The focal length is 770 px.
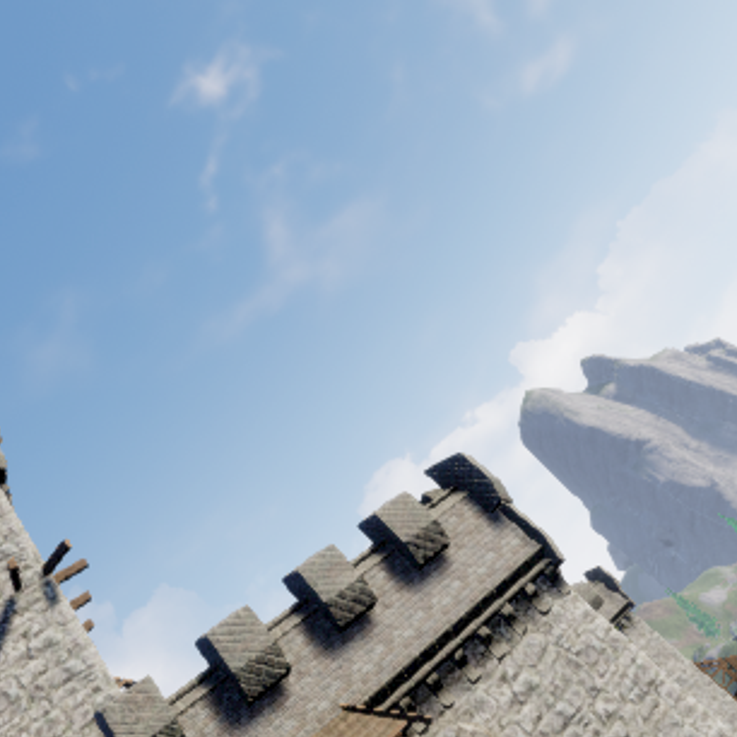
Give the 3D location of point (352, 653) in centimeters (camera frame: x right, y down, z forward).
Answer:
(-74, 700, 2134)

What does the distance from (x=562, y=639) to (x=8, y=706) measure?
53.2 ft

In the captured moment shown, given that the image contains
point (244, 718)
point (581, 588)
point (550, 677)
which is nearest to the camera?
point (244, 718)

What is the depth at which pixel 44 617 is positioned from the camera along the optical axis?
2587 centimetres

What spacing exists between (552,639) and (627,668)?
6.01 ft

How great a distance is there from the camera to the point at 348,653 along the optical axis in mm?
21311

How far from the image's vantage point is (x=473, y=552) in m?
24.2

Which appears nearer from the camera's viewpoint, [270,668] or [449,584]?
[270,668]

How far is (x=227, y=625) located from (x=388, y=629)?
4.26 m

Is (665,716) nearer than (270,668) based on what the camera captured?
No

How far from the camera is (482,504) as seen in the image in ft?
83.1

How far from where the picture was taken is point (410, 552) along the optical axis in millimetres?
23261

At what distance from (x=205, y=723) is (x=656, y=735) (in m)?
10.9

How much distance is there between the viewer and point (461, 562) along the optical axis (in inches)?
940

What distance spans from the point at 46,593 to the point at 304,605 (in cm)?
1033

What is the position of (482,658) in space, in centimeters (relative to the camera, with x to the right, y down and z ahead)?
(253, 722, 2252)

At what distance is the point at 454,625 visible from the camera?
73.8ft

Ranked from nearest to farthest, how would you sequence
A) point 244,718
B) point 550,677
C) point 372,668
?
point 244,718 < point 372,668 < point 550,677

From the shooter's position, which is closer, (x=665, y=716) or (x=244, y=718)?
(x=244, y=718)

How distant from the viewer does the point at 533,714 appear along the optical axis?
71.7 feet

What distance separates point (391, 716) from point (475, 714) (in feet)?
8.56

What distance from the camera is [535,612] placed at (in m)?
23.8

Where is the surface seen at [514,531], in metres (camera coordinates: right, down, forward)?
(3.83, 4.47, 24.99)
